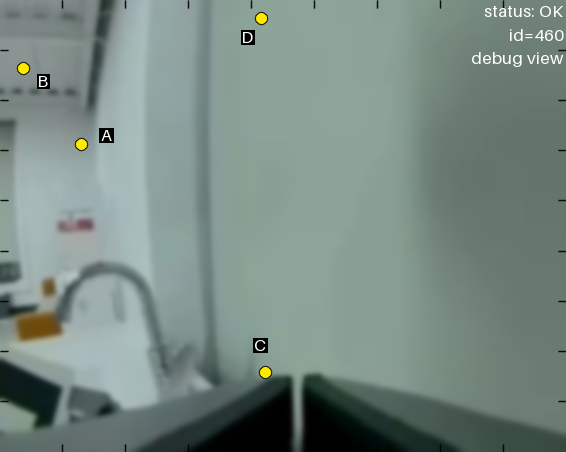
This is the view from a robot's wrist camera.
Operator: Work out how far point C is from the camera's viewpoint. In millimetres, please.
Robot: 608
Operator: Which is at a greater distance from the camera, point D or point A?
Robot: point A
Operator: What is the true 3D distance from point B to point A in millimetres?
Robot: 1309
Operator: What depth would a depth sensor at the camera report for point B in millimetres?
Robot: 3008
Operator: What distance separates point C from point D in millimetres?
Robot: 703
